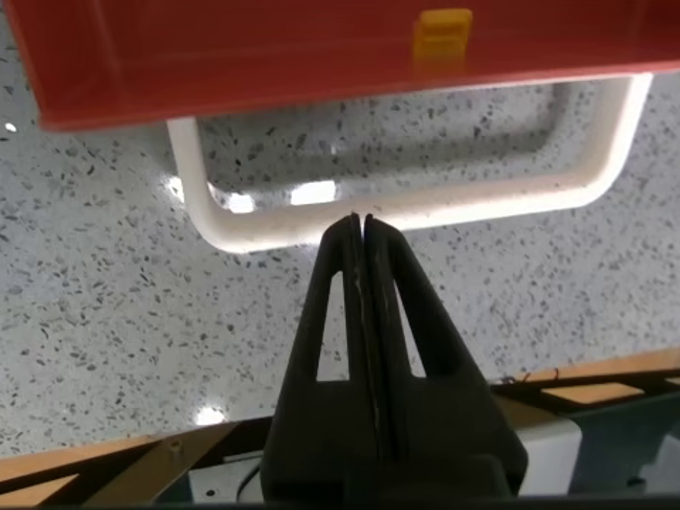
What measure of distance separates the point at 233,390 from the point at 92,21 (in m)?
0.158

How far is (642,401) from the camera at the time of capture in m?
0.358

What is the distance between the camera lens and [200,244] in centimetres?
17.4

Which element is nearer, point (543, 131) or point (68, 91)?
point (68, 91)

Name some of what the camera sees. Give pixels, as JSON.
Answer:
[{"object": "white loop handle", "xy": [410, 206]}]

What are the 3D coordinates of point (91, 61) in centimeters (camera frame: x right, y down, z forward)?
(-6.9, -5.4, 12.4)

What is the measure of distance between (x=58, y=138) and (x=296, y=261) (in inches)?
3.73

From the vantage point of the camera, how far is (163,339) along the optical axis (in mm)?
190

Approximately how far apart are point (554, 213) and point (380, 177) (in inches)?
3.41

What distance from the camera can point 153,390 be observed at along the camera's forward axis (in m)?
0.202

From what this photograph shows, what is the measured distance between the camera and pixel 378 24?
15.0cm

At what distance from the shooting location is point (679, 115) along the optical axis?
7.87 inches

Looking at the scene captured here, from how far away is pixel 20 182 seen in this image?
0.147 m

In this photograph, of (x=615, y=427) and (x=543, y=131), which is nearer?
(x=543, y=131)

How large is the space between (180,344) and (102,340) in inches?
1.22

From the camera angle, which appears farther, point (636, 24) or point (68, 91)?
point (636, 24)

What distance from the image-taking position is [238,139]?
6.24 inches

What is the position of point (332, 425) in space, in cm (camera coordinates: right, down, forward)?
(-0.1, 2.7, 7.2)
